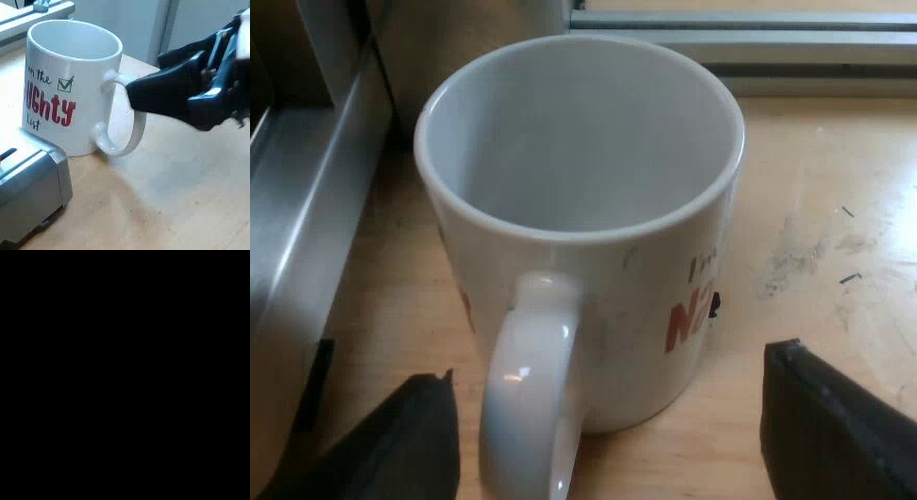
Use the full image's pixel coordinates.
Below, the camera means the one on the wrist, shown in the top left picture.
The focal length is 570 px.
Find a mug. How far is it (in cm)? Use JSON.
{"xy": [74, 87], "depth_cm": 46.5}
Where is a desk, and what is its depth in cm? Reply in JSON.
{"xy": [206, 243], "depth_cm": 44.7}
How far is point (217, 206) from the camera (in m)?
0.489
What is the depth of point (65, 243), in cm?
42.1
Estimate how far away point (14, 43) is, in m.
0.657
